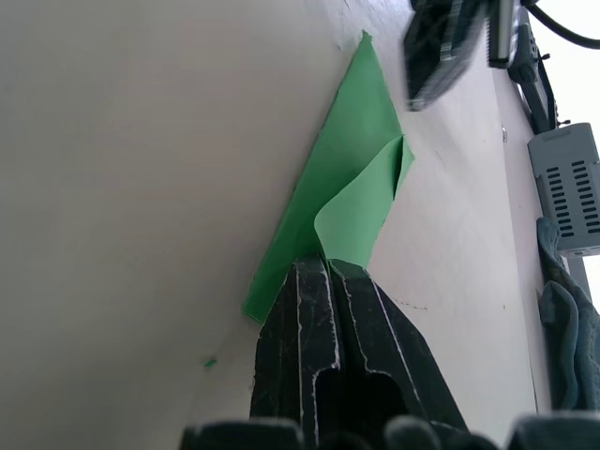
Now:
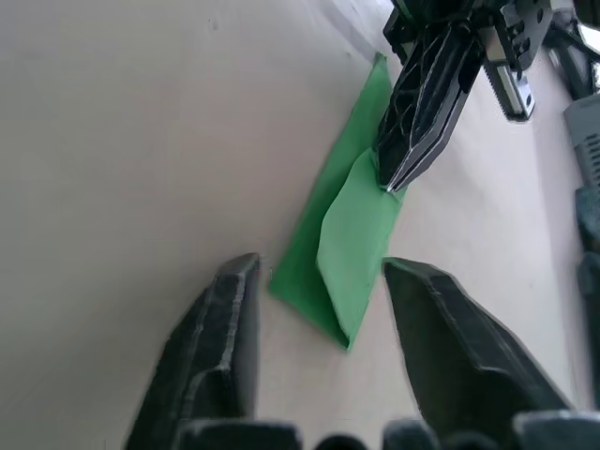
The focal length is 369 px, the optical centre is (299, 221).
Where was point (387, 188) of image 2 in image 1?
moved
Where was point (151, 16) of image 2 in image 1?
out of view
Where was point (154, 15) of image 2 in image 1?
out of view
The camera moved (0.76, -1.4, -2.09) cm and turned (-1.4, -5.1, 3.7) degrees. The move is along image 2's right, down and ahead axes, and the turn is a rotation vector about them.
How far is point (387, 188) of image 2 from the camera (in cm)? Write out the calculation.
Match in image 1: it moved, so can't triangulate
Estimated depth ≈ 15.7 cm
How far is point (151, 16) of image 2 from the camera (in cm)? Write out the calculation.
Match in image 1: out of view, so can't triangulate
Estimated depth ≈ 10.9 cm
